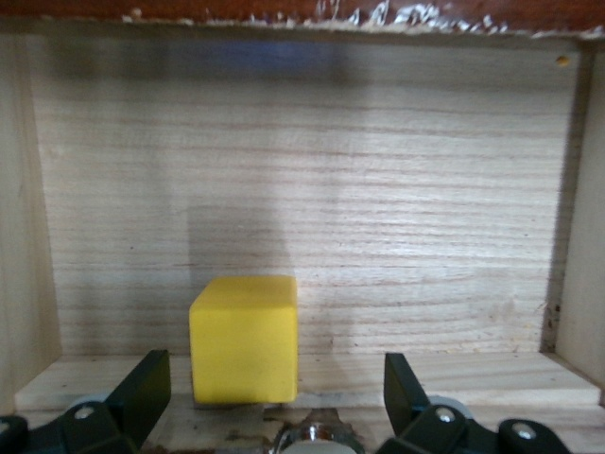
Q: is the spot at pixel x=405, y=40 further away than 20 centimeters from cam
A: nope
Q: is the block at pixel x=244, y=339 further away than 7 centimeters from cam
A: yep
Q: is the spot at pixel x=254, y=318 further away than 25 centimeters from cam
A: nope
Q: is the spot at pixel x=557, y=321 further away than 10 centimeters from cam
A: yep
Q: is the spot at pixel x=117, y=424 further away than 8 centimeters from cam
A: yep
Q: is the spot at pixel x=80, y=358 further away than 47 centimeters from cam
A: nope
